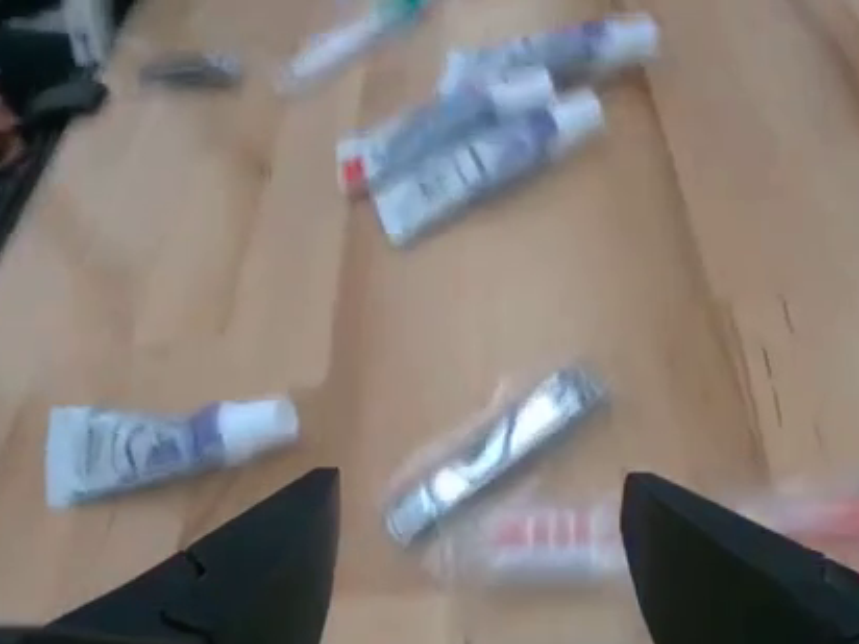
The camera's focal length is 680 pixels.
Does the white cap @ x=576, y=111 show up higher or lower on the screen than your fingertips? Higher.
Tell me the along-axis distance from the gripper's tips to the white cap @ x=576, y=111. 7.9 in.
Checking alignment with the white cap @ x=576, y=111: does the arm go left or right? Right.
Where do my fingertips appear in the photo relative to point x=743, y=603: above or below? Above.
